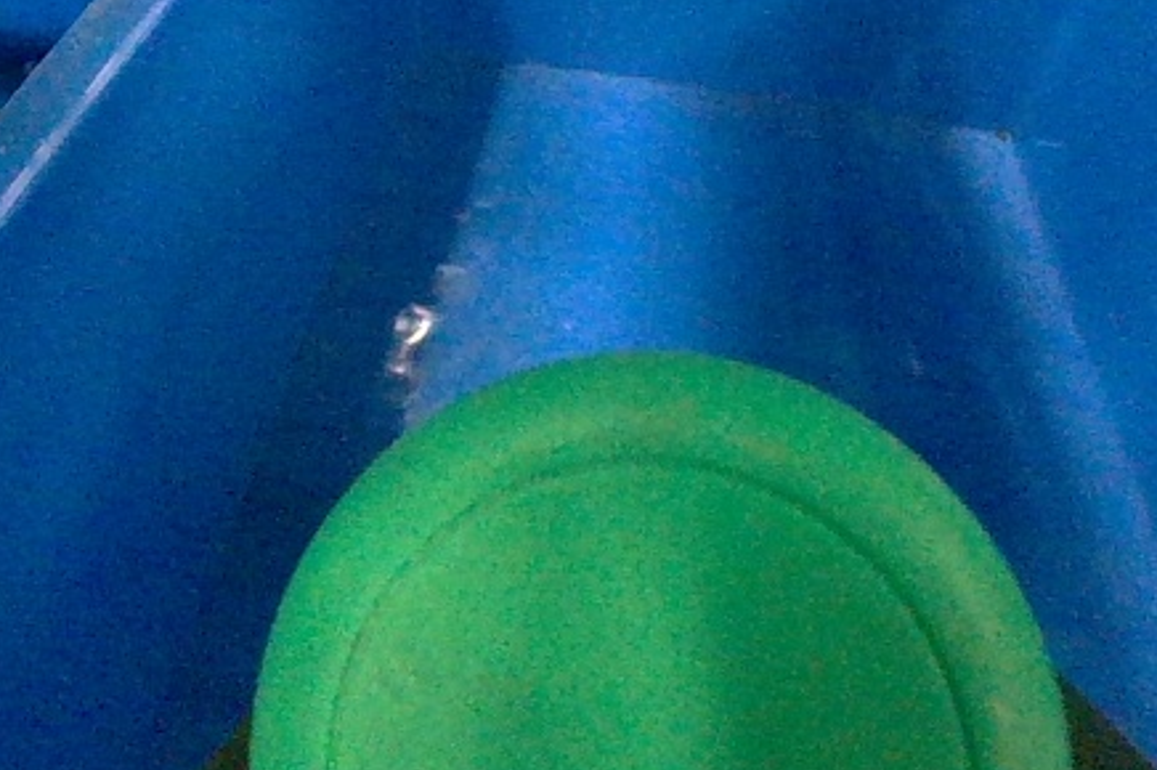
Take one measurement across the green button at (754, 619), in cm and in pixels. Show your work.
True size ≈ 4.9 cm
Edges: (277, 619), (1033, 619)
Size in the image = 1033 - 277 = 756 px
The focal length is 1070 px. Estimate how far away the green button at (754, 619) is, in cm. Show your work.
Depth = focal length * true size / size in the image = 1070 * 4.9 / 756 = 6.9 cm
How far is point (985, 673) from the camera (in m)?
0.064
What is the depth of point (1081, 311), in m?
0.444
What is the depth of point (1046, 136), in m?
0.503
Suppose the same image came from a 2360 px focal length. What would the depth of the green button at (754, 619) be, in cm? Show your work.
Depth = focal length * true size / size in the image = 2360 * 4.9 / 756 = 15.3 cm
